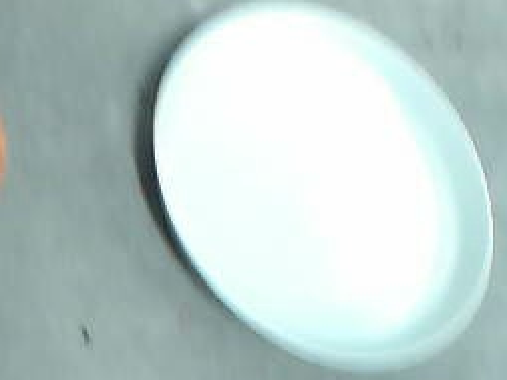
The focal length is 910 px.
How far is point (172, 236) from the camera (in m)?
0.403
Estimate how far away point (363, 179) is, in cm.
46.1
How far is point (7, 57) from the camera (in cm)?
40.1
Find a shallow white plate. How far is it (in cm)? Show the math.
Position in the image: (322, 183)
Edges: (204, 27), (443, 345)
Size in pixels = sqrt((443 - 204)**2 + (345 - 27)**2) = 398 px
Physical size ~ 18.9 cm
Distance from the camera = focal length * physical size / size in pixels = 910 * 18.9 / 398 = 43.2 cm
